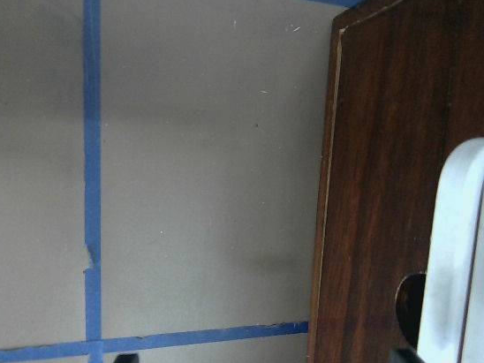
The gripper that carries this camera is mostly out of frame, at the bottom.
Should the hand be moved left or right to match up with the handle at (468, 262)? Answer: Right
